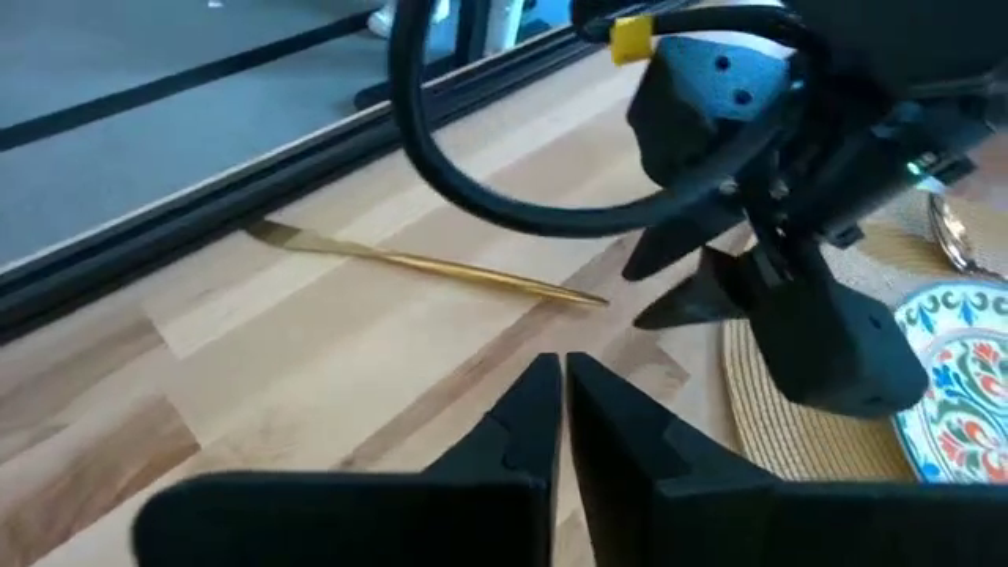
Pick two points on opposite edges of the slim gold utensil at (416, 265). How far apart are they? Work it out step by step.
Actual size ≈ 19.9 cm
Opposite edges: (246, 228), (595, 305)
Size in the image = √((595 − 246)² + (305 − 228)²) = 357 px
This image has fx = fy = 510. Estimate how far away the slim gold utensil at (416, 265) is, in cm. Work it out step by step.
Distance = focal length × actual size ÷ size in the image = 510 × 19.9 ÷ 357 = 28.4 cm
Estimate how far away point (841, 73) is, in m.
0.155
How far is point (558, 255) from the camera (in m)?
0.307
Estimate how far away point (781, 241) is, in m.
0.189
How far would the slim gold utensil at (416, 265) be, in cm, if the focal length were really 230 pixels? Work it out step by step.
Distance = focal length × actual size ÷ size in the image = 230 × 19.9 ÷ 357 = 12.8 cm
